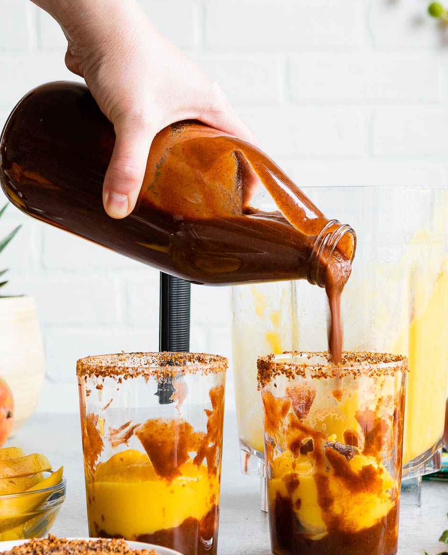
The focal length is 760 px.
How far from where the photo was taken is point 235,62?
1596 millimetres

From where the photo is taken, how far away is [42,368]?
41.5 inches

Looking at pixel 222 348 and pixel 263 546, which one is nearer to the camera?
pixel 263 546

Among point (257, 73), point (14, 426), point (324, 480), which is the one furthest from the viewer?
point (257, 73)

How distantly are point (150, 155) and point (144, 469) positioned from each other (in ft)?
0.76

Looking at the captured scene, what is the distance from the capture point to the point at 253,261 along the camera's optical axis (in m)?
0.56

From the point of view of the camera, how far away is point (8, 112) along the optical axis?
159cm

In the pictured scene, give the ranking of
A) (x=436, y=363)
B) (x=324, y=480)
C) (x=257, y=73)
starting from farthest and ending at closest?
(x=257, y=73), (x=436, y=363), (x=324, y=480)

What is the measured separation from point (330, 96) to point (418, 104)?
7.6 inches

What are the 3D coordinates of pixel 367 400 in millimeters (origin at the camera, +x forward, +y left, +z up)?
(516, -98, -84)

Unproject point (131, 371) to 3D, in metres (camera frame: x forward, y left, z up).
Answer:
(0.52, 0.06, -0.06)

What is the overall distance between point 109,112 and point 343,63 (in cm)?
115

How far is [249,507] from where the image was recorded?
2.34 feet

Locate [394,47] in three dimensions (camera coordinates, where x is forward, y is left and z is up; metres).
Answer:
(1.63, -0.36, 0.49)

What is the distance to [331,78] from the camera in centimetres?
163

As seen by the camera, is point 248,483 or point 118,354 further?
point 248,483

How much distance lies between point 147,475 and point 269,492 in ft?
0.30

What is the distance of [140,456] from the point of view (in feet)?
1.73

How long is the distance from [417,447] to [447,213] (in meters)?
0.21

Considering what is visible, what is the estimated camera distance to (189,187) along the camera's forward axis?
1.84 feet

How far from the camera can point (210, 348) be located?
1.63 meters

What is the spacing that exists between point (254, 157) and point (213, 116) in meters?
0.08

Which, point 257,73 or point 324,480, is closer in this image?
point 324,480
